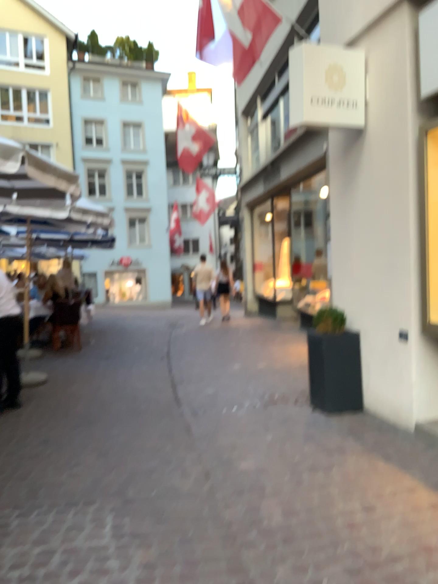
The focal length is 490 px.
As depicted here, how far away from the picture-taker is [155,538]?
2438 millimetres

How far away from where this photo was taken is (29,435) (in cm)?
391

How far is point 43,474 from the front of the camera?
10.5 ft

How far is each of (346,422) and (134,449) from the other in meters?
1.70

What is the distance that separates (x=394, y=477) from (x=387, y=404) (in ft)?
3.45

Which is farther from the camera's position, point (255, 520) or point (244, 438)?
point (244, 438)

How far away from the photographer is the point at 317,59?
380cm

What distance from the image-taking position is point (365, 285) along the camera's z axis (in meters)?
4.24

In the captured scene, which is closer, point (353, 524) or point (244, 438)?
point (353, 524)

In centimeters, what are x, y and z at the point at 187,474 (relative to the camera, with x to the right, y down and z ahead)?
(-20, 121, 316)

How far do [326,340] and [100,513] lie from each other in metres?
2.40

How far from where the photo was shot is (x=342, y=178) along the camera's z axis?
4520 mm

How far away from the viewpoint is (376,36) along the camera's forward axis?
3.89 meters

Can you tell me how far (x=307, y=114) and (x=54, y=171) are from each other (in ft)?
6.55

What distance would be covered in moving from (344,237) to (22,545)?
3.47 meters

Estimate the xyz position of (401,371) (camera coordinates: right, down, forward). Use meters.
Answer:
(1.39, 0.65, 3.72)

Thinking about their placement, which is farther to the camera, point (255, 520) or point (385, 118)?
point (385, 118)

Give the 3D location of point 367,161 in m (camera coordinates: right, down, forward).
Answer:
(1.23, -1.02, 4.05)

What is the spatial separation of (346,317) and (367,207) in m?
1.10

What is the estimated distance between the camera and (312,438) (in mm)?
3680

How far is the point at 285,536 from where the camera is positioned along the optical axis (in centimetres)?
243
